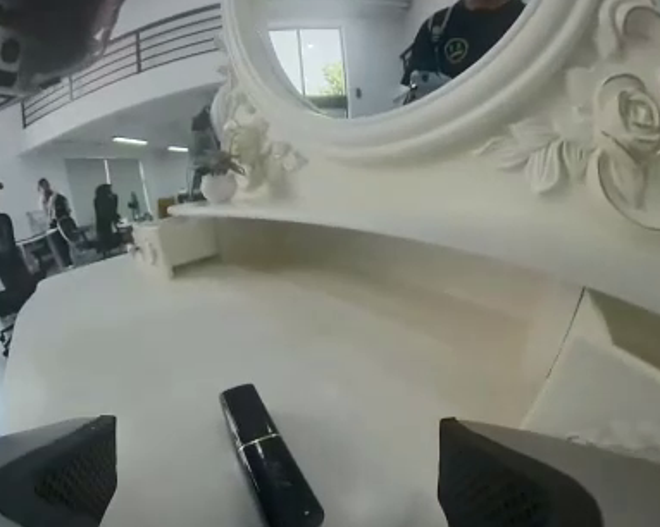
[INFO] the black lipstick tube near (269, 467) range from camera: 0.08 meters
[INFO] Distance (point (459, 336), the black lipstick tube near (269, 467)): 0.18 meters
[INFO] viewer distance to point (111, 226): 2.47 meters
[INFO] point (249, 99) z distance from camera: 0.40 meters
[INFO] estimated depth of point (174, 167): 3.86 meters
[INFO] how much farther point (116, 152) is than point (286, 433): 3.38 meters
[INFO] Euclidean distance point (286, 433) to point (116, 152): 5.36 meters
